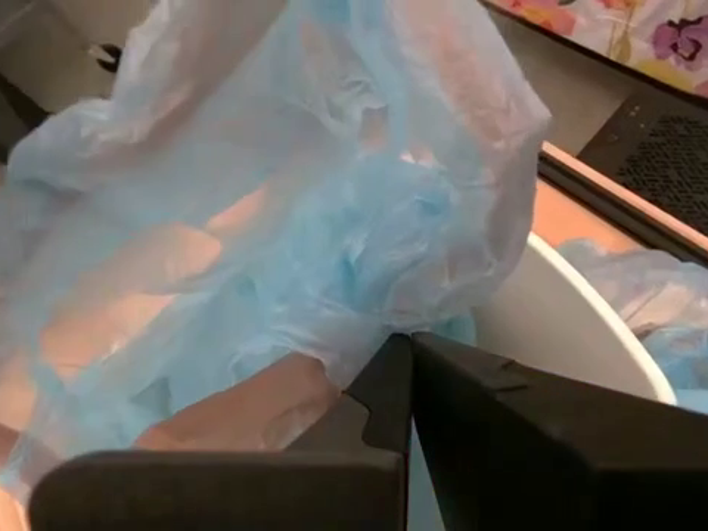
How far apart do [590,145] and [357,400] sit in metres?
0.857

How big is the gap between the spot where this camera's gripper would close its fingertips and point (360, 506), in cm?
7.4

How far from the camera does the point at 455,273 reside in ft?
0.340

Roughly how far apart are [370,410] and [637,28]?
148.3 cm

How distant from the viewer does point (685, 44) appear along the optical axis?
3.710 ft

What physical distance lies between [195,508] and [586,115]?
1660 millimetres

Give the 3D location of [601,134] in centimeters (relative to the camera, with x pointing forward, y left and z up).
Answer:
(79.8, -42.0, 22.2)

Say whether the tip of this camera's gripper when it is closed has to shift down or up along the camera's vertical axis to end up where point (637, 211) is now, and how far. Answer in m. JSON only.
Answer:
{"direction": "up", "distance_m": 0.073}

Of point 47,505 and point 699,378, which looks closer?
point 47,505

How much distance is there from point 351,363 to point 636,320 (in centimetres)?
34.7

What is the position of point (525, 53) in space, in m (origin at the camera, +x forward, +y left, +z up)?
(1.616, -0.589, 0.725)

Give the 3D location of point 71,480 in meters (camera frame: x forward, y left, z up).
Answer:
(0.036, 0.022, -0.016)

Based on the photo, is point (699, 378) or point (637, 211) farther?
point (637, 211)

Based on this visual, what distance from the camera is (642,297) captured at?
0.385 m

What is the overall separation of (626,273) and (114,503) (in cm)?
45.0

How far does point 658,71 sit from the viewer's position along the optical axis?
48.62 inches

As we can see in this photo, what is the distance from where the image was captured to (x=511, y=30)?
166.7cm

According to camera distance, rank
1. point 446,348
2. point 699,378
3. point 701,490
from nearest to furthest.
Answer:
1. point 701,490
2. point 446,348
3. point 699,378

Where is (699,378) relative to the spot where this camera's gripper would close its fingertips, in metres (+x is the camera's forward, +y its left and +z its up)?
(0.165, -0.192, -0.047)

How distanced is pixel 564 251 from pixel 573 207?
62 mm

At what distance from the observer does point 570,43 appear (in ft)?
5.110

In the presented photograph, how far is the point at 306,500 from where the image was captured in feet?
0.115

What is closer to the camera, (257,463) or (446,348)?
(257,463)

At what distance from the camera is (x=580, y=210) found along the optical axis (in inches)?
19.37

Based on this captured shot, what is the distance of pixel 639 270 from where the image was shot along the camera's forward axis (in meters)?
0.403

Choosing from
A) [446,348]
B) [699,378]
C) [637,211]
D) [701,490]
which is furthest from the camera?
[637,211]

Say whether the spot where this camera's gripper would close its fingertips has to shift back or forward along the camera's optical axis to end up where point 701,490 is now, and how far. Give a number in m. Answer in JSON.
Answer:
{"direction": "back", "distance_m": 0.076}
